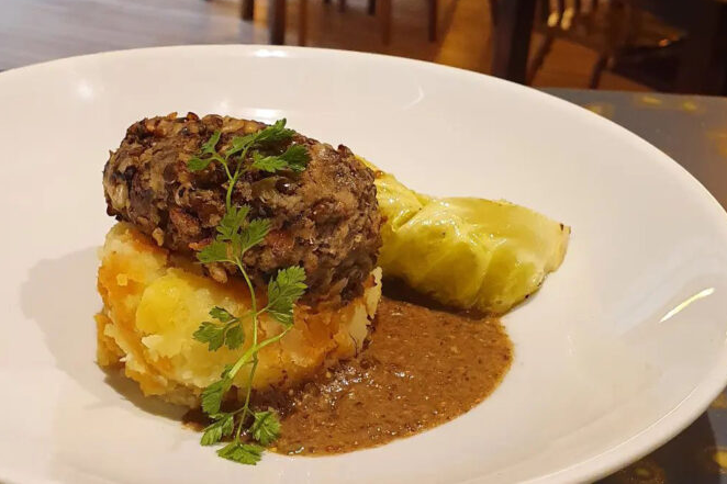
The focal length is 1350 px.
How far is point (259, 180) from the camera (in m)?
0.374
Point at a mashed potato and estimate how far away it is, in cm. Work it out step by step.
Location: (185, 303)
Edge pixels: (105, 307), (358, 349)
Size in pixels = sqrt((358 - 105)**2 + (349 - 307)**2) = 256 px
Real size ~ 7.2 cm
Depth = focal length * real size / size in pixels = 1350 * 7.2 / 256 = 38.0 cm
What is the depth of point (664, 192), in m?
0.412
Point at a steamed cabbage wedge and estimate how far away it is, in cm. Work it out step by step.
Location: (466, 247)
Edge pixels: (382, 229), (556, 267)
Size in pixels = sqrt((556 - 382)**2 + (267 - 229)**2) = 178 px
Real size ~ 5.6 cm
Depth = focal length * real size / size in pixels = 1350 * 5.6 / 178 = 42.5 cm
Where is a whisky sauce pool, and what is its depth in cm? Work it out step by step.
Location: (396, 381)
Edge pixels: (190, 420), (504, 330)
Size in pixels = sqrt((504 - 190)**2 + (420 - 330)**2) = 327 px
Real size ~ 9.3 cm
Depth = focal length * real size / size in pixels = 1350 * 9.3 / 327 = 38.4 cm
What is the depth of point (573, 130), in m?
0.455
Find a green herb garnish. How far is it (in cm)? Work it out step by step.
Location: (277, 288)
Edge pixels: (241, 462), (254, 133)
Size in pixels = sqrt((254 - 241)**2 + (462 - 133)**2) = 329 px
Real size ~ 8.9 cm
Depth = focal length * real size / size in pixels = 1350 * 8.9 / 329 = 36.5 cm
